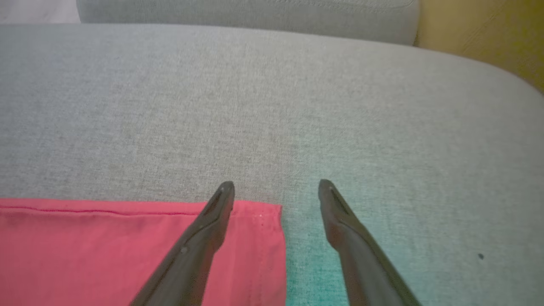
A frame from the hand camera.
Estimate the camera's range to the surface at (203,141). Answer in centimetres. Format: JSON
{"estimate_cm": 13.9}

Which is closer to where the photo was taken from, the surface at (337,58) or the surface at (455,295)? Format: JSON
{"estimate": "surface at (455,295)"}

Seen from the camera, which is farther off, the surface at (423,44) or the surface at (131,92)? Format: JSON
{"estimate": "surface at (423,44)"}

How much distance lies between the surface at (131,92) and the surface at (203,141), point to point? Answer in centimetres. Format: JSON
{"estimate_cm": 7.2}

The surface at (285,47) is how far from the camera? Answer in centimetres. Format: JSON
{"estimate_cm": 19.0}

